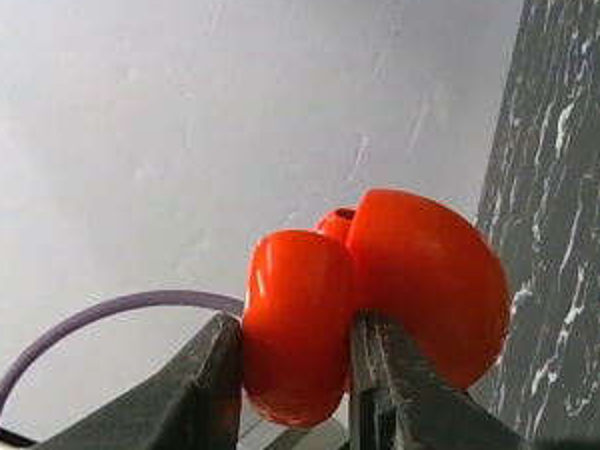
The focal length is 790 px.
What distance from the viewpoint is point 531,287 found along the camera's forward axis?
1.974 ft

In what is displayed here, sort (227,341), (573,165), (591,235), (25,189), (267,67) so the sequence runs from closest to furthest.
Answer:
(227,341)
(591,235)
(573,165)
(267,67)
(25,189)

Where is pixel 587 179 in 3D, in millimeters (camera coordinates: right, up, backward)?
(190, 30, -511)

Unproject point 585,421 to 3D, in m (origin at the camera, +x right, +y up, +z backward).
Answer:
(0.162, -0.112, -0.438)

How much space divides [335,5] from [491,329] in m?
0.76

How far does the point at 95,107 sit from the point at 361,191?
31.8 cm

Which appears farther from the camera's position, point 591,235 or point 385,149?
point 385,149

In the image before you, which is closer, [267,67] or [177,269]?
[267,67]

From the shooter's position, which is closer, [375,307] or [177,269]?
[375,307]

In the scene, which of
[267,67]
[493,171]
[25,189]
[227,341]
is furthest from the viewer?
[25,189]

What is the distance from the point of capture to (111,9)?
34.69 inches

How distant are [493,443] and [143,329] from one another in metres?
0.92

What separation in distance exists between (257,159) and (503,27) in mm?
310

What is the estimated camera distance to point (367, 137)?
2.932 ft

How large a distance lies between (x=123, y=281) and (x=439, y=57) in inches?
17.96

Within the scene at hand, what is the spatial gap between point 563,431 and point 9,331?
2.413ft

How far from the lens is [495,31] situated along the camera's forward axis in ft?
2.79

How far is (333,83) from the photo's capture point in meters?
0.88

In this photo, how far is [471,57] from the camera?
33.88 inches

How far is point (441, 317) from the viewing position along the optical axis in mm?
145

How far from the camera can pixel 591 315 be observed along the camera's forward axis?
18.14 inches

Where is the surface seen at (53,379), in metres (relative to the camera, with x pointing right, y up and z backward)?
(-0.310, -0.194, -1.003)

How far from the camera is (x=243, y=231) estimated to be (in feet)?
3.07
